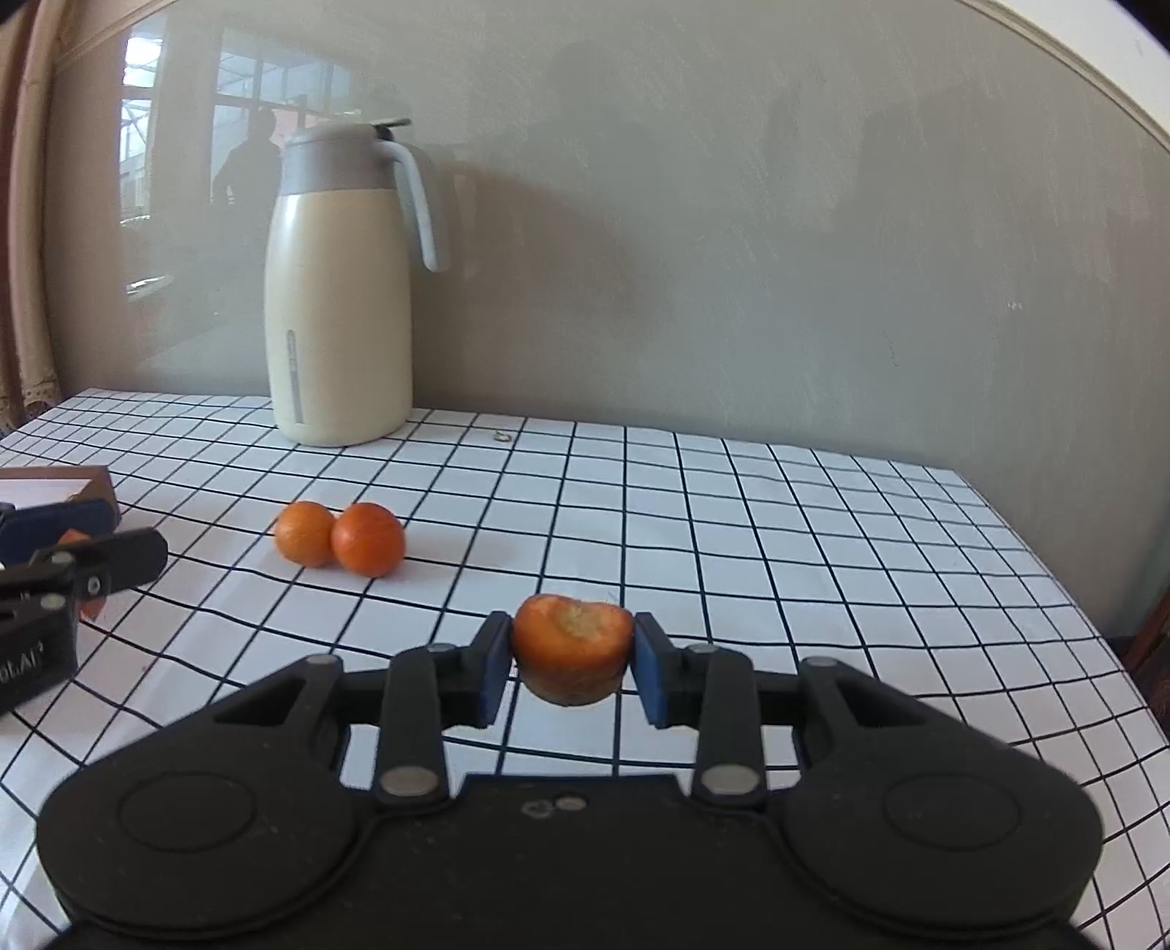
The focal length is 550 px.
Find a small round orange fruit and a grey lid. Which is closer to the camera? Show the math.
Small round orange fruit: at (570, 647), depth ≈ 12.7 cm
Grey lid: at (335, 156), depth ≈ 33.2 cm
Comparison: 12.7 < 33.2
Closer: small round orange fruit
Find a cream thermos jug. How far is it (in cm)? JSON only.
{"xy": [338, 261], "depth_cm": 36.7}
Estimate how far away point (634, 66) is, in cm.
37.7
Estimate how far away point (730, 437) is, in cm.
53.7
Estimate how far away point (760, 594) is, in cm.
31.3
